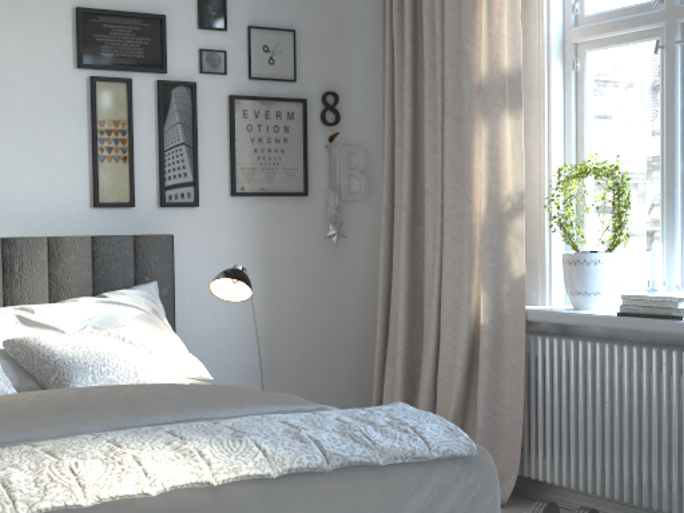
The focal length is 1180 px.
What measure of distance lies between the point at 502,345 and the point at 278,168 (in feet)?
4.15

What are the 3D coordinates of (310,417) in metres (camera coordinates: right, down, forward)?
(-0.08, 0.40, 2.91)

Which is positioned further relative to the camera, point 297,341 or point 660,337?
point 297,341

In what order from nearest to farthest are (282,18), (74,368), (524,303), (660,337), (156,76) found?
1. (74,368)
2. (660,337)
3. (524,303)
4. (156,76)
5. (282,18)

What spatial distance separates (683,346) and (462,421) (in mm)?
986

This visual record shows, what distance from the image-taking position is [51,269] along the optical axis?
14.3ft

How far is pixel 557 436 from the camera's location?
4313mm

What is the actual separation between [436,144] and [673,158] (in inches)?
39.8

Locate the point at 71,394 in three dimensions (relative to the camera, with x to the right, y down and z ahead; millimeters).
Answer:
(-745, 381, 3261)

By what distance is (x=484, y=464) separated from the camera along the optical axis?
9.45ft

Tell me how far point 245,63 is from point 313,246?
0.83 m

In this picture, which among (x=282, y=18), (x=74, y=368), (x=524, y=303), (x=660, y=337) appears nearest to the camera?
(x=74, y=368)

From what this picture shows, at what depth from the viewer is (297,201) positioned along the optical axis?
509 centimetres

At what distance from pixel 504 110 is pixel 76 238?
165 centimetres

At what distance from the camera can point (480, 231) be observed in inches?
178

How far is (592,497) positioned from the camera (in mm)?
4334

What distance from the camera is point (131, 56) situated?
4669 millimetres

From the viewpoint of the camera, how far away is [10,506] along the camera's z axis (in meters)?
2.24

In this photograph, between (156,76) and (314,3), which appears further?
(314,3)

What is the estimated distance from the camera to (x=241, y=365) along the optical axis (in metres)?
4.96

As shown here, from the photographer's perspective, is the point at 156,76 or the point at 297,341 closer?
the point at 156,76

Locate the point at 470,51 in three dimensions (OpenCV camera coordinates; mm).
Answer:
(486, -772, 4478)

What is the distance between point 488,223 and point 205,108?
1.28 meters
